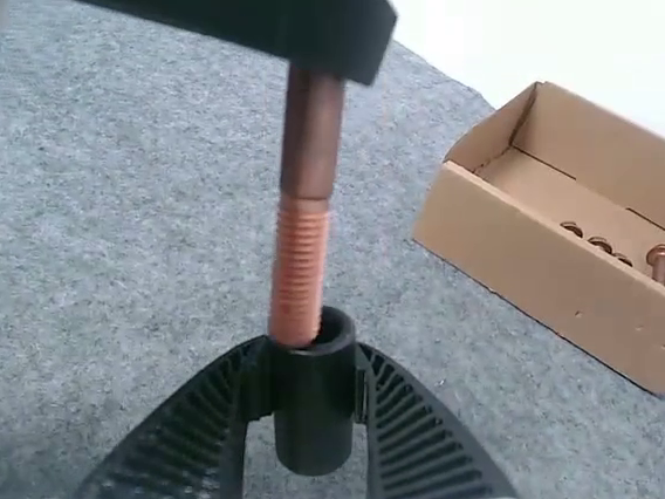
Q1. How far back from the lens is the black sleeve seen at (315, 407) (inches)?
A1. 4.7

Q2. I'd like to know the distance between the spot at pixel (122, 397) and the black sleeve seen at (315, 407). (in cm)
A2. 16.9

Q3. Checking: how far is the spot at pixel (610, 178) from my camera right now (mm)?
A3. 445

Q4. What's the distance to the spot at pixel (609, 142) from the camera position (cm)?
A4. 43.3

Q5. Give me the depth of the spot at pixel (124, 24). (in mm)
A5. 493

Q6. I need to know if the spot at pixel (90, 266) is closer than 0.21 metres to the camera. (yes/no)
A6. No.

